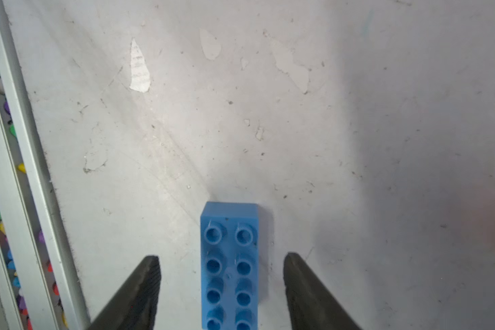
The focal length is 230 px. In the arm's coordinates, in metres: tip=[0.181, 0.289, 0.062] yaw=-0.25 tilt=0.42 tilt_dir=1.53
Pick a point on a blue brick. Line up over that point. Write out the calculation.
Blue brick: pixel (228, 220)
Going straight down, the gripper lands at: (225, 235)
Gap right in the picture ≈ 0.001 m
Gap up in the picture ≈ 0.008 m
Picture right, in the arm's axes = (cos(yaw), sin(yaw)) = (cos(-0.25), sin(-0.25)) = (0.969, -0.247)
Picture up, in the arm's axes = (-sin(yaw), cos(yaw)) = (0.247, 0.969)
Move = gap right × picture right + gap up × picture up = 0.001 × (0.969, -0.247) + 0.008 × (0.247, 0.969) = (0.003, 0.008) m
New position = tip + move = (0.181, 0.289) + (0.003, 0.008) = (0.184, 0.297) m
Distance to move = √(0.003² + 0.008²) = 0.009 m
Lined up already (within 0.02 m)? 0.009 < 0.02, so yes
